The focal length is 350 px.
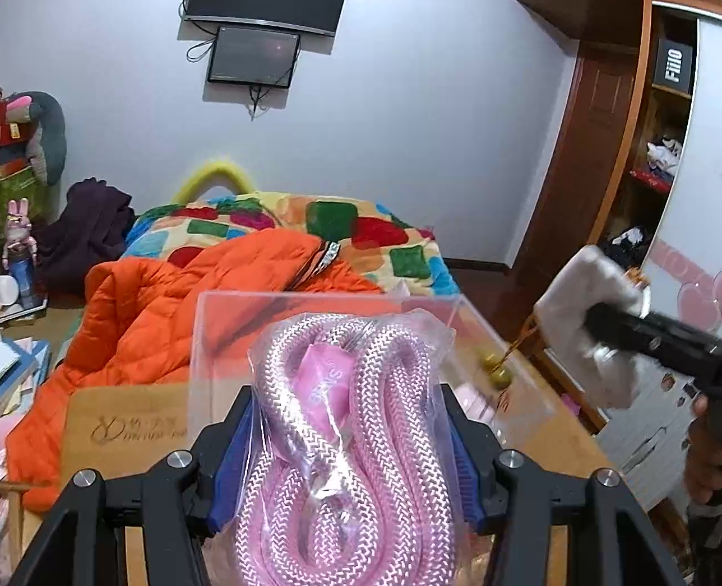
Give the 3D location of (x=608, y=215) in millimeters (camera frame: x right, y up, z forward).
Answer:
(1090, 346, 1201)

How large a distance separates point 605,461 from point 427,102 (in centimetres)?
190.4

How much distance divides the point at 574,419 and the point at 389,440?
369 mm

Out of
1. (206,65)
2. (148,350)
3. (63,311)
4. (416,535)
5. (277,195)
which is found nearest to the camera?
(416,535)

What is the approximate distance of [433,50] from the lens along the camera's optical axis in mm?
1532

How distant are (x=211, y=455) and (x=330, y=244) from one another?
1.570 feet

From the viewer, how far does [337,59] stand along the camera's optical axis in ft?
4.699

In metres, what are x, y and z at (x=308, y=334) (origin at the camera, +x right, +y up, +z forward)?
(-0.018, -0.014, 0.117)

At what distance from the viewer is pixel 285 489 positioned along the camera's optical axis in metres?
0.080

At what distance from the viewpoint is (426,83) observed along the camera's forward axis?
164.0 cm

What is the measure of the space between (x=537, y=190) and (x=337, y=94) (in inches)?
63.38

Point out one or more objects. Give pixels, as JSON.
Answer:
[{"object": "wardrobe shelf", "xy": [671, 91]}]

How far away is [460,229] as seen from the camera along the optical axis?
7.541ft

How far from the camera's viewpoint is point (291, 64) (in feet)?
4.331

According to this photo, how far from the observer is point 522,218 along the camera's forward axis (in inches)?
94.36

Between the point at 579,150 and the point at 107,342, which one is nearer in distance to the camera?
the point at 107,342

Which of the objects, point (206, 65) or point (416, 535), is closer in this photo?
point (416, 535)

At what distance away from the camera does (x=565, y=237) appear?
6.594 ft
